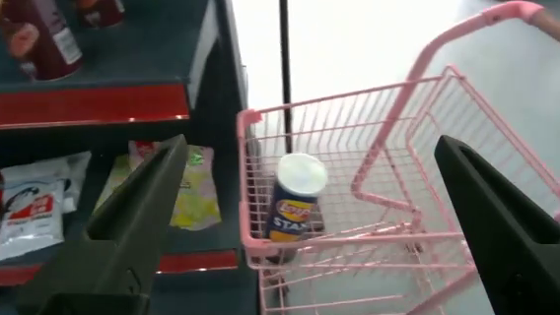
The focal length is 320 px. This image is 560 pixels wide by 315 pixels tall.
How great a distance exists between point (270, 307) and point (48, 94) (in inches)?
34.23

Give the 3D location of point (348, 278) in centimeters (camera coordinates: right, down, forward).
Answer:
(23.3, 41.5, 111.0)

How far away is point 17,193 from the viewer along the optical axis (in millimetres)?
745

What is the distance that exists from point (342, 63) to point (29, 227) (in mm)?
2012

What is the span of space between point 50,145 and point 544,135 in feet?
7.327

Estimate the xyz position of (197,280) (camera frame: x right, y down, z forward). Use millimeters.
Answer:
(-260, 388, 1026)

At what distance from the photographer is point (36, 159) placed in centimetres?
86.0

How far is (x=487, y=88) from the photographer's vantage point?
2054 mm

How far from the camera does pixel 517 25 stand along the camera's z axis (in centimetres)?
256.6

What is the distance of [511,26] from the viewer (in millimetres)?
2559

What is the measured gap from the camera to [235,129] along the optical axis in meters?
0.820

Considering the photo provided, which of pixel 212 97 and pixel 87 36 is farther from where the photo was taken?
pixel 212 97

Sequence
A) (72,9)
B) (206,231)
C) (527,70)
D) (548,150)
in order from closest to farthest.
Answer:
(72,9), (206,231), (548,150), (527,70)

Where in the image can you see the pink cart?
(434, 186)

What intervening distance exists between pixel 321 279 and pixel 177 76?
93.2cm

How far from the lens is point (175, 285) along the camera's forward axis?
3.357 ft

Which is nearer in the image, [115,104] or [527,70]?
[115,104]

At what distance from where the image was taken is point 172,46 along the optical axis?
429 mm
